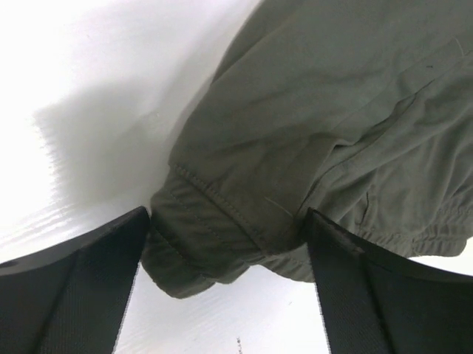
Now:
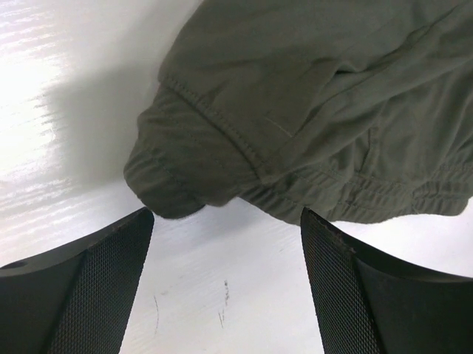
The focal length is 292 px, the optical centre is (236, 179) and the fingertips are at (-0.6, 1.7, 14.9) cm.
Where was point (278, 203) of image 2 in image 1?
[284, 263]
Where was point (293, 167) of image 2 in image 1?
[296, 244]
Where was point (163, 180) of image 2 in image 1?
[177, 264]
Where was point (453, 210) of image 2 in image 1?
[453, 251]
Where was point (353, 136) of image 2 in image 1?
[351, 204]
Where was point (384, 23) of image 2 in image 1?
[373, 98]
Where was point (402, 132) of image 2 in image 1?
[397, 187]
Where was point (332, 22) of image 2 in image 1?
[323, 103]
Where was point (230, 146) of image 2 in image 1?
[237, 230]
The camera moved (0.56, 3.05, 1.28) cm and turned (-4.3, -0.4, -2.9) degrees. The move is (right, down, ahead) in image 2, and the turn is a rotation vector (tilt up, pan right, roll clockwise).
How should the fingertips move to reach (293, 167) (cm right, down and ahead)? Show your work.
Match in image 1: (296, 244)
Lens distortion: small
With the camera's turn undone = (296, 244) rotated by (4.3, 0.4, 2.9) degrees = (294, 224)
Shift in y = 224 - 167 = 57 px
Pixels from centre = 224 - 179 = 45 px
Depth = (focal length × move down - pixels from centre × move ahead) / shift = (292 × 3.05 - 45 × 1.28) / 57 = (890.6 - 57.6) / 57 = 833 / 57 = 14.6 cm
Right of the camera = (x - centre x) × depth / focal length = (293 - 236) × 14.6 / 292 = 2.8 cm
Down from the camera = (y - centre y) × depth / focal length = (167 - 179) × 14.6 / 292 = -0.6 cm
From the fingertips = (right, down, depth) - fingertips = (2.8, -0.6, 14.6) - (-0.6, 1.7, 14.9) = (3.4, -2.3, -0.3) cm
Between the fingers? no
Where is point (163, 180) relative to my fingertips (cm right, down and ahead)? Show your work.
Match in image 1: (177, 264)
Lens distortion: small
With the camera's turn undone = (177, 264) rotated by (4.3, 0.4, 2.9) degrees = (177, 238)
Shift in y = 238 - 180 = 58 px
Pixels from centre = 238 - 179 = 59 px
Depth = (focal length × move down - pixels from centre × move ahead) / shift = (292 × 3.05 - 59 × 1.28) / 58 = (890.6 - 75.52) / 58 = 815.08 / 58 = 14.1 cm
Right of the camera = (x - centre x) × depth / focal length = (163 - 236) × 14.1 / 292 = -3.5 cm
Down from the camera = (y - centre y) × depth / focal length = (180 - 179) × 14.1 / 292 = 0.0 cm
From the fingertips = (right, down, depth) - fingertips = (-3.5, 0.0, 14.1) - (-0.6, 1.7, 14.9) = (-2.9, -1.7, -0.8) cm
Between the fingers? maybe
